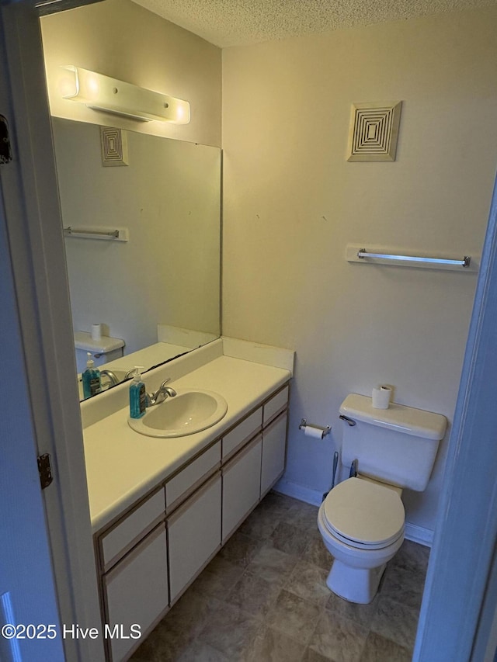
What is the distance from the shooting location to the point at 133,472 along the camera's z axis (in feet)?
4.86

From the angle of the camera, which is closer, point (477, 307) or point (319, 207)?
point (477, 307)

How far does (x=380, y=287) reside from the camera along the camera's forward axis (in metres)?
2.10

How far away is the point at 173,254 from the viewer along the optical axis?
2289mm

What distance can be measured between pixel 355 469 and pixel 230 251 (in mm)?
1374

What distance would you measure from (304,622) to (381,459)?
81 cm

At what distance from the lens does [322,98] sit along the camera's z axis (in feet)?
6.64

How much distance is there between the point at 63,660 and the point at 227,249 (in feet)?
6.35

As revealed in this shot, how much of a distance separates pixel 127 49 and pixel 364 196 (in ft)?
3.91

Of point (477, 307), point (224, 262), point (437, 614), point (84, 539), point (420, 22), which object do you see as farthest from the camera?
point (224, 262)

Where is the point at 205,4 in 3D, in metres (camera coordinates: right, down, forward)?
(-0.17, -1.29, 1.69)

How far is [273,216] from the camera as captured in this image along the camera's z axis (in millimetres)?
2285

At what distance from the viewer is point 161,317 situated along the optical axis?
2232 millimetres

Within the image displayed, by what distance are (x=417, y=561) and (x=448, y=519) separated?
201 centimetres

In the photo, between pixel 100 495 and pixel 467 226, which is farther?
pixel 467 226

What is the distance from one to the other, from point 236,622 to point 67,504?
121cm

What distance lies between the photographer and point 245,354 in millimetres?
2578

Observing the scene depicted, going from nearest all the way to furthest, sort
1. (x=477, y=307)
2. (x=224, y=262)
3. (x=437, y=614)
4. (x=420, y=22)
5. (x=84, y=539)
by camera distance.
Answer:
1. (x=477, y=307)
2. (x=437, y=614)
3. (x=84, y=539)
4. (x=420, y=22)
5. (x=224, y=262)

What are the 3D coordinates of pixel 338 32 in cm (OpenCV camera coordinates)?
(40, -133, 192)

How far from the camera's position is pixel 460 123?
5.84ft

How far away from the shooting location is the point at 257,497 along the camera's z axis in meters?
2.31

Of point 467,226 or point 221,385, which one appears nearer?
point 467,226

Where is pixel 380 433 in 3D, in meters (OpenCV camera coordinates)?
(0.65, 0.51, 2.13)
